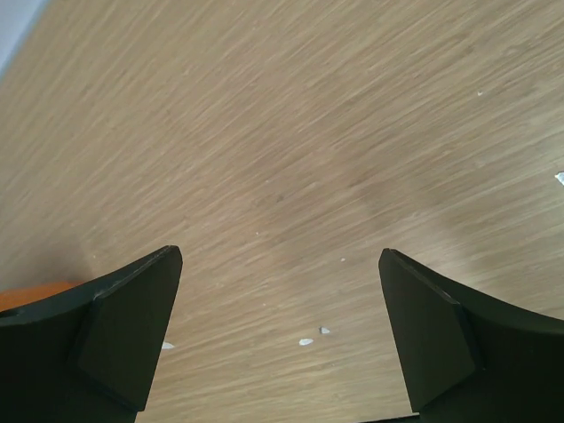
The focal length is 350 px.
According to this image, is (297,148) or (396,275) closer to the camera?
(396,275)

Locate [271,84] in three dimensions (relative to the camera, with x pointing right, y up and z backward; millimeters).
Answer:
(-11, 132, -362)

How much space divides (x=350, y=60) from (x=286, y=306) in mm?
257

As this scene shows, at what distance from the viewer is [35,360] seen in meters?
0.06

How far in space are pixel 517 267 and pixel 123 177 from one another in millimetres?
476

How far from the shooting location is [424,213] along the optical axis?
302 millimetres

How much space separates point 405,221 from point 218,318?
0.26m

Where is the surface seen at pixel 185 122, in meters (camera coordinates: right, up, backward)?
(-0.119, 0.109, -0.426)

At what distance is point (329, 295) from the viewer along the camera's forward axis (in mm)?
354

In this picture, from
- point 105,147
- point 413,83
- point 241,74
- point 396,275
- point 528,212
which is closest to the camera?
point 396,275

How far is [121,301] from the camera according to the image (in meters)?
0.10

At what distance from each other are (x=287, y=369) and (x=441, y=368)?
330mm

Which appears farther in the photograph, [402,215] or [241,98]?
[241,98]

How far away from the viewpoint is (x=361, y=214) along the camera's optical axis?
329 millimetres

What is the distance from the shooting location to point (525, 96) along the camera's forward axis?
10.14 inches

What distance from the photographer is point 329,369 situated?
364 millimetres

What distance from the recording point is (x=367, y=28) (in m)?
0.31

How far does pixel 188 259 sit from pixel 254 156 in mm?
165

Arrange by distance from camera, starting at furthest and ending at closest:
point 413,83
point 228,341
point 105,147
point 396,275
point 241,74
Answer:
point 105,147 > point 228,341 > point 241,74 > point 413,83 > point 396,275

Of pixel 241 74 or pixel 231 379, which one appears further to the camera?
pixel 231 379

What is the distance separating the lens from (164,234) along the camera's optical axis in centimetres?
46.3

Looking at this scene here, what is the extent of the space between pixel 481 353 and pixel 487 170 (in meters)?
0.24

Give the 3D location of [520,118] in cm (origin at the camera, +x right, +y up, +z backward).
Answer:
(18.1, 7.0, -26.0)
